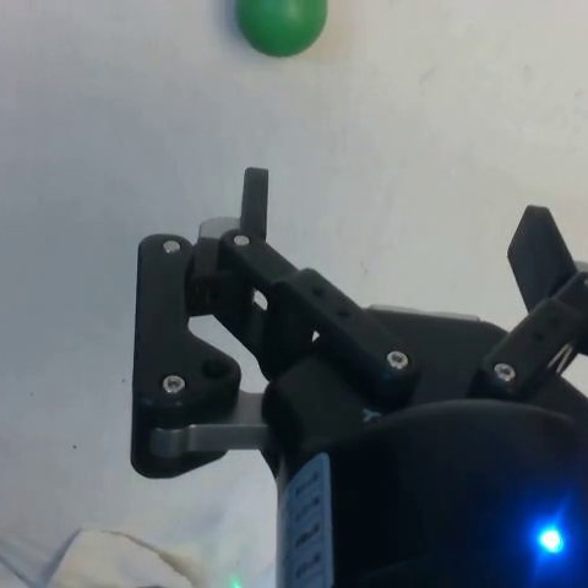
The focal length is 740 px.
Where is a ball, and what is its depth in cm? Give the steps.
Pixel: (282, 23)
Opposite edges: (238, 28), (322, 28)
Span in the image = 322 − 238 = 84 px
Real span ≈ 4.0 cm
Depth = focal length × real span / span in the image = 740 × 4.0 / 84 = 35.2 cm
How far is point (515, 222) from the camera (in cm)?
45.4
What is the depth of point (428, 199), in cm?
44.5
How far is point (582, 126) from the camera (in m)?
0.416
